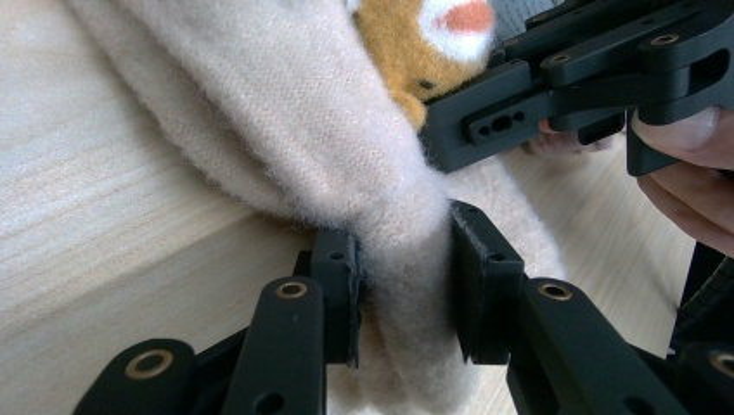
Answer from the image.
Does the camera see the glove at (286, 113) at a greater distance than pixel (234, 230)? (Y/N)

N

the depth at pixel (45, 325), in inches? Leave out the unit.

3.0

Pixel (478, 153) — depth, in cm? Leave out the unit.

9.7

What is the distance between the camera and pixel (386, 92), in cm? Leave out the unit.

8.9

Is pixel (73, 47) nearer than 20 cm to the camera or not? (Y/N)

Y

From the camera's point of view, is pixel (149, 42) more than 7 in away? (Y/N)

N

